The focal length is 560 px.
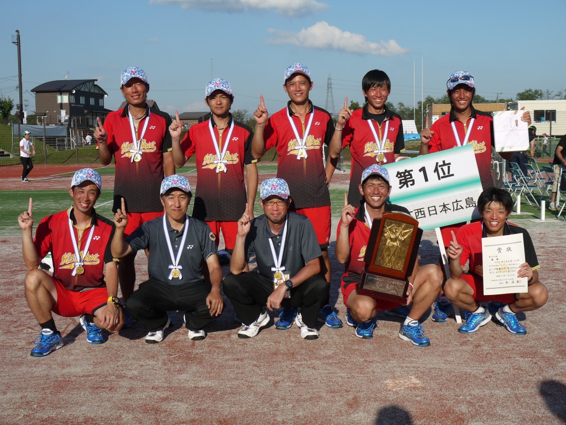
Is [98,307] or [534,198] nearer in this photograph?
[98,307]

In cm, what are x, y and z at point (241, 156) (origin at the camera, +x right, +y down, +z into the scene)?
(-45, -60, 608)

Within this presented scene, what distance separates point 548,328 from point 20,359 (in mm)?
4721

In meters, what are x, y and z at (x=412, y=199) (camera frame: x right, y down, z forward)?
(1.28, -0.13, 5.57)

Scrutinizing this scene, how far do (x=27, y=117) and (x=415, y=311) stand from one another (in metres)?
50.1

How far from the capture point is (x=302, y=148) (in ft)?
19.4

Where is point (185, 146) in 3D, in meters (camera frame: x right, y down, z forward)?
(-1.05, -0.71, 6.10)

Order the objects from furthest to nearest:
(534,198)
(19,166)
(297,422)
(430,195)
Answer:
1. (19,166)
2. (534,198)
3. (430,195)
4. (297,422)

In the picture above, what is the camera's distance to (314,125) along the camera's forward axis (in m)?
5.96

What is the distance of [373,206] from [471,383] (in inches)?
70.9

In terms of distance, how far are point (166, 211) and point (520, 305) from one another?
339 cm

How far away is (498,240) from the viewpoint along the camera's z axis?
4.96m

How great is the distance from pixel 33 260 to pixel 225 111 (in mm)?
2420

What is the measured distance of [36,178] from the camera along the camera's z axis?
25.7m

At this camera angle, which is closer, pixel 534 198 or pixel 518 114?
pixel 518 114

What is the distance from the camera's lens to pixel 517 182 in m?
14.3

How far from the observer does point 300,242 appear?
5324 millimetres

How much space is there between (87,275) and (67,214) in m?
0.60

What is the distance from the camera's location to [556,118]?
44875mm

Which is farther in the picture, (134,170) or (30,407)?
(134,170)

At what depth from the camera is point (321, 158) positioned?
19.8 ft

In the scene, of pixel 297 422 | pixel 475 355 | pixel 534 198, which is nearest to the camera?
pixel 297 422

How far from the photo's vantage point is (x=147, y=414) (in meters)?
3.74
